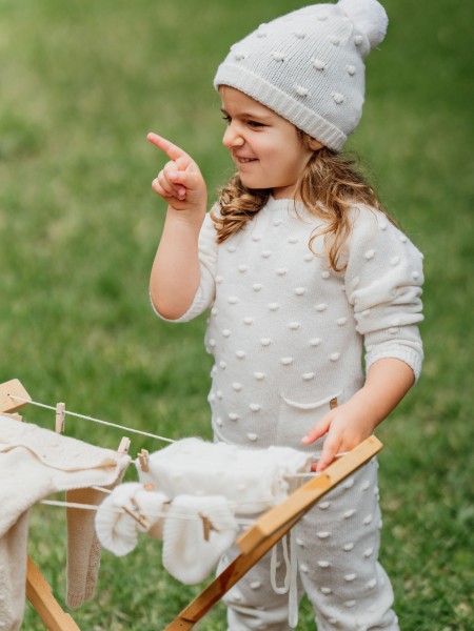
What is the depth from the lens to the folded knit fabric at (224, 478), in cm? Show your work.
Edges: (136, 466), (297, 484)
True size across the line of sight ~ 17.6 cm
Size in pixels = sqrt((297 - 136)**2 + (484 - 466)**2) = 162 px
Focal length ~ 1810 px
Distance = focal length * true size / size in pixels = 1810 * 17.6 / 162 = 196.6 cm
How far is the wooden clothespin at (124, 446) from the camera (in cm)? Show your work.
Edges: (126, 436), (121, 454)
True size across the line of sight ~ 2.1 cm
Size in pixels = sqrt((126 - 121)**2 + (454 - 436)**2) = 19 px
Distance = focal length * true size / size in pixels = 1810 * 2.1 / 19 = 200.1 cm
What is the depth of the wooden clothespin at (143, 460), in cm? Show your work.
Edges: (143, 449), (143, 472)
True size across the line of sight ~ 2.5 cm
Size in pixels = 472 - 449 = 23 px
Distance = focal length * true size / size in pixels = 1810 * 2.5 / 23 = 196.7 cm
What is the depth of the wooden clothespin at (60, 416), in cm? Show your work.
Edges: (60, 402), (59, 434)
True size across the line of sight ~ 3.7 cm
Size in pixels = sqrt((60 - 59)**2 + (434 - 402)**2) = 32 px
Distance = focal length * true size / size in pixels = 1810 * 3.7 / 32 = 209.3 cm
